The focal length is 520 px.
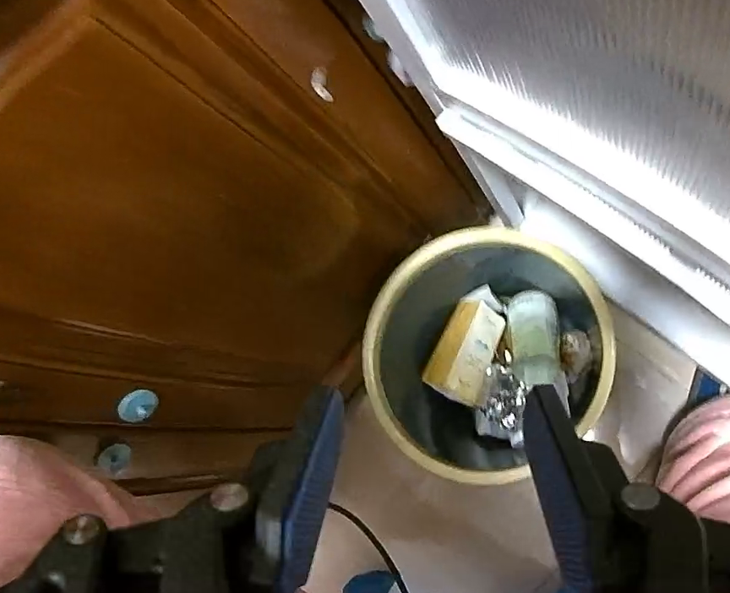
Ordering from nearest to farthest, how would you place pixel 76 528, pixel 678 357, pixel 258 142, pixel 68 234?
1. pixel 76 528
2. pixel 68 234
3. pixel 258 142
4. pixel 678 357

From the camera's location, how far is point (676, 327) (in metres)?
0.483

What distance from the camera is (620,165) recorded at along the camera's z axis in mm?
236

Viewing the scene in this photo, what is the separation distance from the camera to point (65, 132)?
232 mm

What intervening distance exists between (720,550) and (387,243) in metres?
0.484

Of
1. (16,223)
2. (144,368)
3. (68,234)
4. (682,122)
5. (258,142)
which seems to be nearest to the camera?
(682,122)

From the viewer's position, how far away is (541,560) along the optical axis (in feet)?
1.965

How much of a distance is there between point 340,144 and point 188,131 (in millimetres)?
135

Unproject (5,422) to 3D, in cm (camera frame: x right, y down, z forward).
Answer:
(-26.8, 9.7, 30.7)

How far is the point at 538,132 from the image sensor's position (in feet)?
0.852

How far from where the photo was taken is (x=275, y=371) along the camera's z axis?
20.95 inches

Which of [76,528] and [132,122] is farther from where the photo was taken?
[132,122]

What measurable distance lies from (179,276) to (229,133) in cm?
11.3

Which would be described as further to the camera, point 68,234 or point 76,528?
point 68,234

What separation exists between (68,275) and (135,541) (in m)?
0.266

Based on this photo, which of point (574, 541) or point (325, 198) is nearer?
point (574, 541)

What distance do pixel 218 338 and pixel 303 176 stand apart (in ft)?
0.520

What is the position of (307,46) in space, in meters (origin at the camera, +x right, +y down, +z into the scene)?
(-0.041, -0.160, 0.306)

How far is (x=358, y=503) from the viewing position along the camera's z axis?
0.722 metres

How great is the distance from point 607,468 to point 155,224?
0.308 meters

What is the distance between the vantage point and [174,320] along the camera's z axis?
0.385m

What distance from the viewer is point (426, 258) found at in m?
0.492

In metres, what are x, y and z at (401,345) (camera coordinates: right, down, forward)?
(0.039, 0.053, 0.555)
